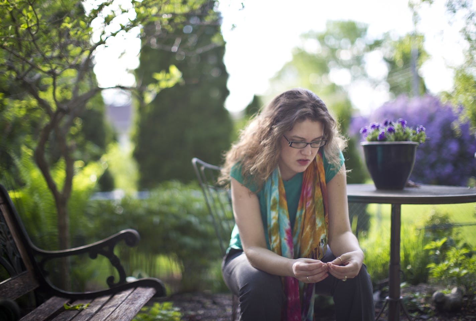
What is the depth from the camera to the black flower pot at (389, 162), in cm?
212.9
